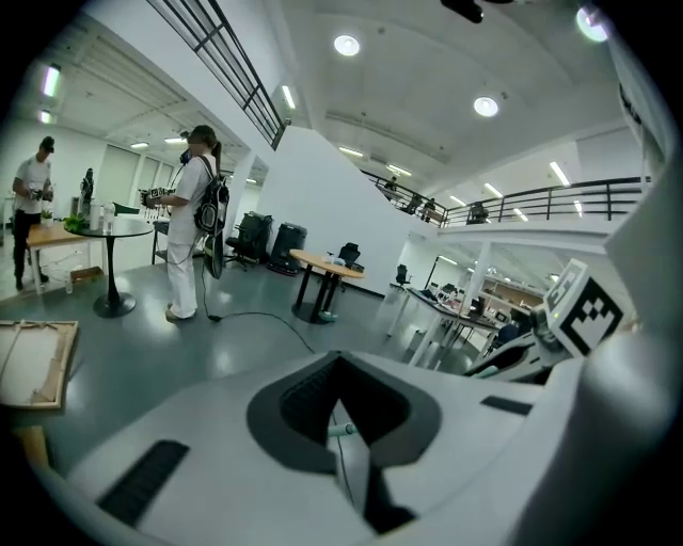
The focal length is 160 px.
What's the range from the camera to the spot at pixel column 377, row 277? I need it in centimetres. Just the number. 413.2
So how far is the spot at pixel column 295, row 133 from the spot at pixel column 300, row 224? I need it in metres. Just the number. 2.341
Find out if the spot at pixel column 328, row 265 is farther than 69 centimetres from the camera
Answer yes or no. Yes.
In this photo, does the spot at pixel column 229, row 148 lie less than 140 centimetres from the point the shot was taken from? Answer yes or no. No.
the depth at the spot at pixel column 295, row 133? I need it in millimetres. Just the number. 3150
